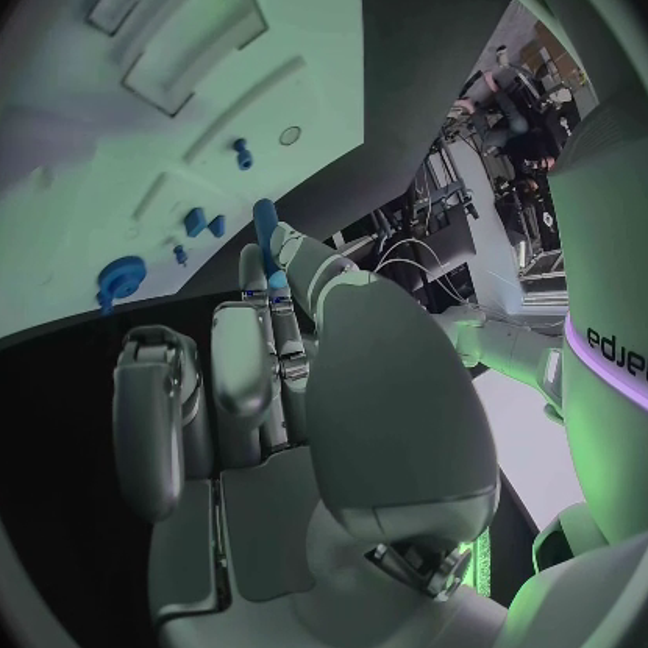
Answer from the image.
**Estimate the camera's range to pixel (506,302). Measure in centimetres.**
Approx. 266.3 cm.

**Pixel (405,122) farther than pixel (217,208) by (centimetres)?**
Approx. 3.4 cm.

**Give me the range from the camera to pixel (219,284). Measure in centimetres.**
Approx. 49.8 cm.

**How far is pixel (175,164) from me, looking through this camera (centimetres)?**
Approx. 12.5 cm.

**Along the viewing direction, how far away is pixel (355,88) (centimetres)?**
Approx. 15.1 cm.

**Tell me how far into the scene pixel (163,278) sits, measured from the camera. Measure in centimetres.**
Approx. 27.1 cm.

